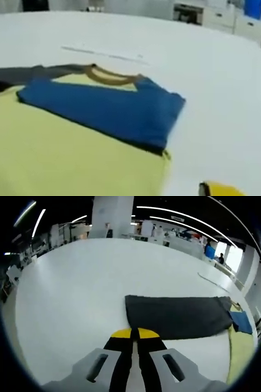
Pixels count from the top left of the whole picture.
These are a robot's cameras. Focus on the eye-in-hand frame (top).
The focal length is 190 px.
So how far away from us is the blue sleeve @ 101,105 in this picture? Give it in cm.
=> approximately 34.2 cm
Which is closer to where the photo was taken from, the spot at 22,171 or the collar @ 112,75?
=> the spot at 22,171
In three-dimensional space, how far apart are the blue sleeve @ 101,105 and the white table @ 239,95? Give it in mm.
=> approximately 321 mm
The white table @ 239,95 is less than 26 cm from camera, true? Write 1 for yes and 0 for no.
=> 0
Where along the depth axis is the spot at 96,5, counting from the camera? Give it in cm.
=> approximately 286.8 cm
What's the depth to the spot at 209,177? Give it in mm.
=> approximately 236 mm
